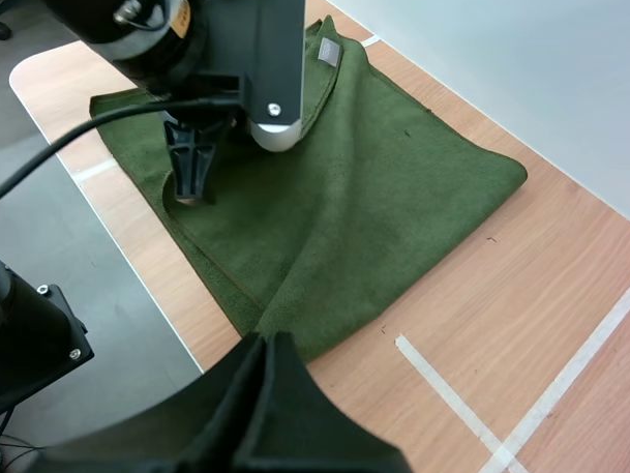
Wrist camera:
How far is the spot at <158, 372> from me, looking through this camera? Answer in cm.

~102.6 centimetres

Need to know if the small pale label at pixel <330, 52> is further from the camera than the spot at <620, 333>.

yes

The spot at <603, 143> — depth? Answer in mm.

~418 millimetres

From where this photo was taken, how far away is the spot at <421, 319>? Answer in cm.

~35.8 centimetres

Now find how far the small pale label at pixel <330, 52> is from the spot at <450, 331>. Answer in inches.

~14.7 inches

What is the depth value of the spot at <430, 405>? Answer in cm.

~31.9 centimetres

